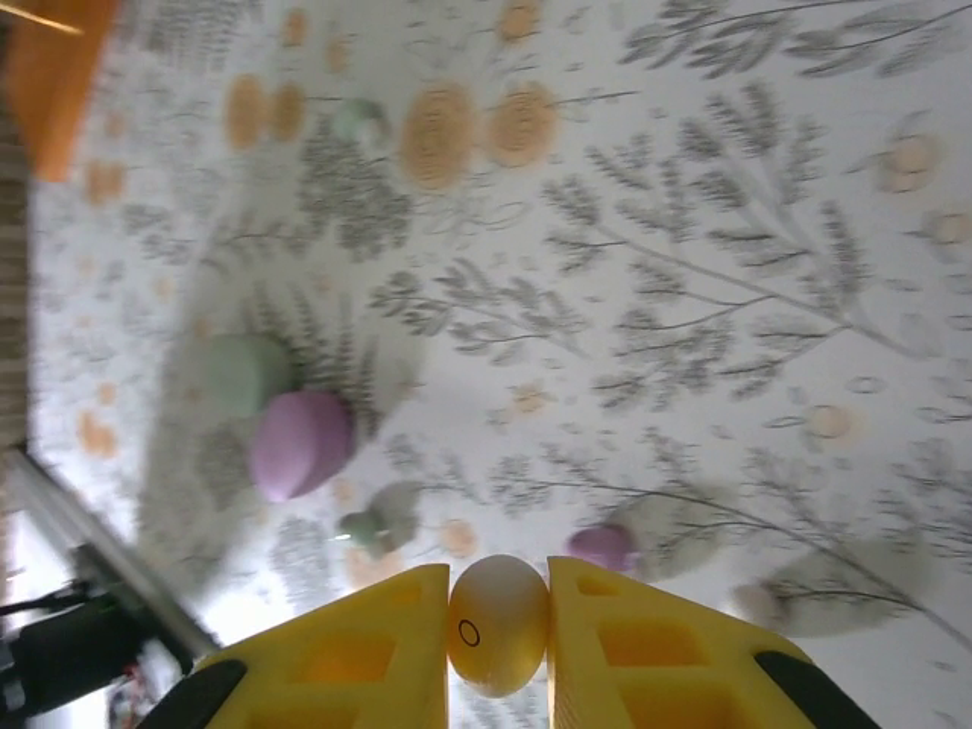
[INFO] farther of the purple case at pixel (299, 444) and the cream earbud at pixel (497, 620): purple case
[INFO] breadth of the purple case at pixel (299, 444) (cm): 5
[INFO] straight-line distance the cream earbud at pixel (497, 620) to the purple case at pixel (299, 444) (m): 0.20
